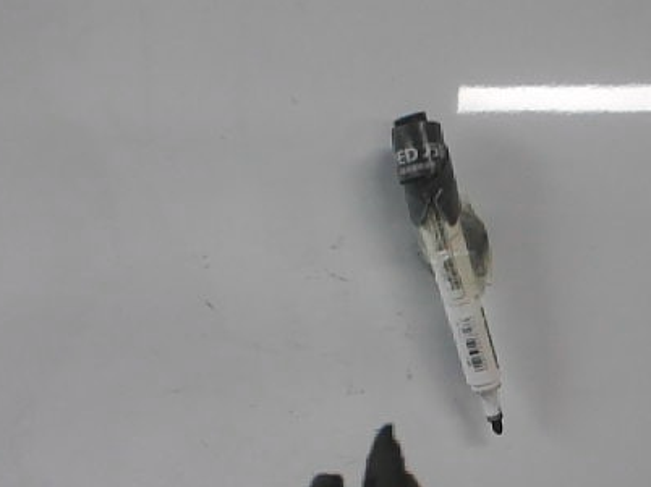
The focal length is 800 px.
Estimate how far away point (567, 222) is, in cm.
32.6
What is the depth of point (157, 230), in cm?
33.9
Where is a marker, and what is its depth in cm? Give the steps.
Pixel: (451, 230)
Opposite edges: (411, 115), (500, 381)
Size in pixels = √((500 − 411)² + (381 − 115)²) = 280 px
Actual size ≈ 11.0 cm
Depth = focal length × actual size / size in pixels = 800 × 11.0 / 280 = 31.4 cm
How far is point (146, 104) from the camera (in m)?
0.33
